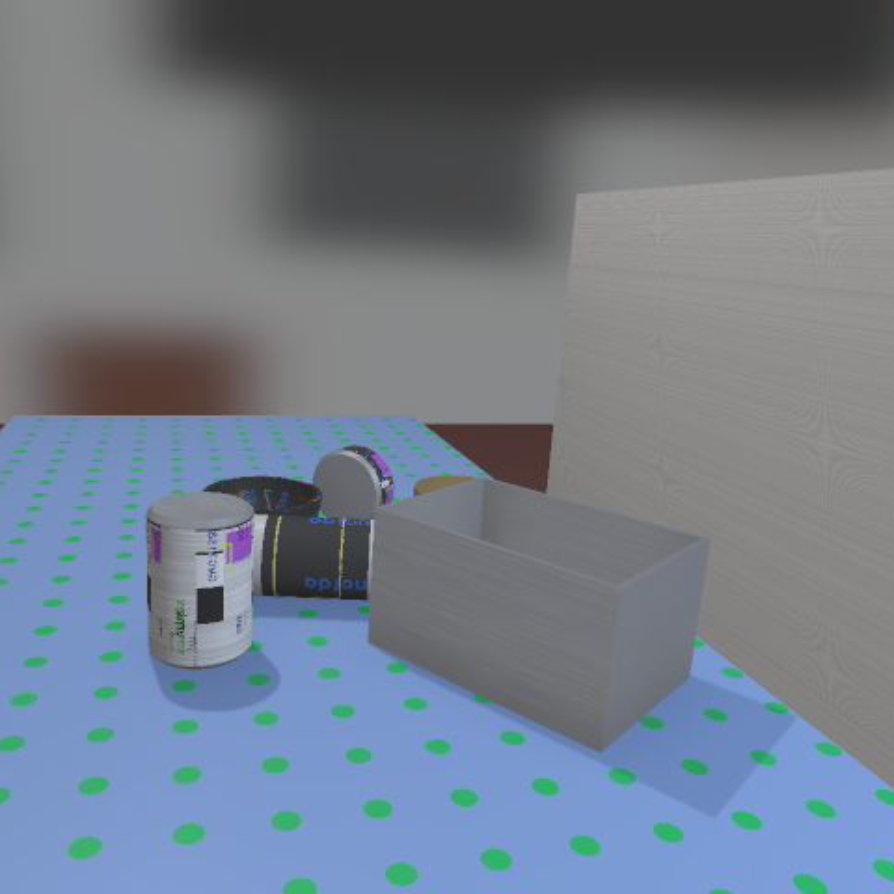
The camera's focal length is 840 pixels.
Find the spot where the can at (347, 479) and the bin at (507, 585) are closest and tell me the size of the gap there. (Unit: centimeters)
16.5

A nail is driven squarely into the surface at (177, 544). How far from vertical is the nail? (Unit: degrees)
90

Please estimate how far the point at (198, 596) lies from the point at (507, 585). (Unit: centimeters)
21.0

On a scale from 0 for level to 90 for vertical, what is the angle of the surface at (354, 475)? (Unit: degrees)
90

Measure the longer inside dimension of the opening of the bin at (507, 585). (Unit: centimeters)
19.0

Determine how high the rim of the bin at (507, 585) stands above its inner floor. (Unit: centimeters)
10.4

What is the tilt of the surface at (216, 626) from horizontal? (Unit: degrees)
90

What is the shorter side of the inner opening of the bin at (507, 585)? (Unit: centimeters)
12.6

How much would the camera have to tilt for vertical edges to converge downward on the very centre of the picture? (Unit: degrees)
76

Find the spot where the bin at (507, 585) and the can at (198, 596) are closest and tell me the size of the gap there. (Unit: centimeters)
8.7

